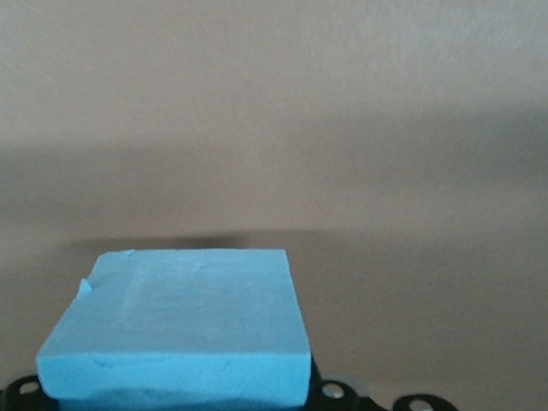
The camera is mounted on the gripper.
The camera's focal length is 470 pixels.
Operator: How wide is the small light sky-blue matte cube @ (176, 326) from the gripper's point of view? Answer in m. Return JSON.
Robot: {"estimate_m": 0.062}
Operator: How far away from the viewer does the small light sky-blue matte cube @ (176, 326) sit? Answer in m. Return JSON.
Robot: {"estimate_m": 0.117}
